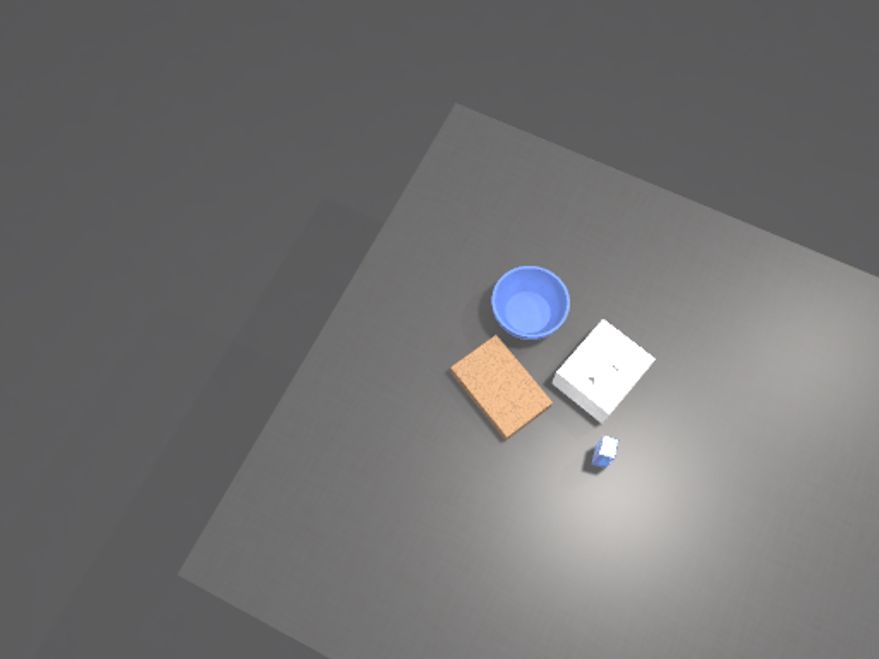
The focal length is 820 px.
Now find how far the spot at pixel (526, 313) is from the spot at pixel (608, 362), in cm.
13.4

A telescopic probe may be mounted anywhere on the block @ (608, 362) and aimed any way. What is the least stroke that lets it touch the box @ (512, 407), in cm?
2.1

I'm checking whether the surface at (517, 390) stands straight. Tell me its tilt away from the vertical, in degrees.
90

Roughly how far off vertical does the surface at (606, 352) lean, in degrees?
90

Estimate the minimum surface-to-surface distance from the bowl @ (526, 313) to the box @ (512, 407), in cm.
1.2

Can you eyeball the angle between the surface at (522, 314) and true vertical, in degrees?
90

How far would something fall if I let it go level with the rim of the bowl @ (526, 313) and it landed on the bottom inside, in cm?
3.8

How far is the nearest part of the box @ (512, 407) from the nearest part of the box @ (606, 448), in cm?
7.5

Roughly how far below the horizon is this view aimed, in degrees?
68

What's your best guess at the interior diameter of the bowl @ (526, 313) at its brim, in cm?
9.4

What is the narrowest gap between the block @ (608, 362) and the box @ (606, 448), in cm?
3.1

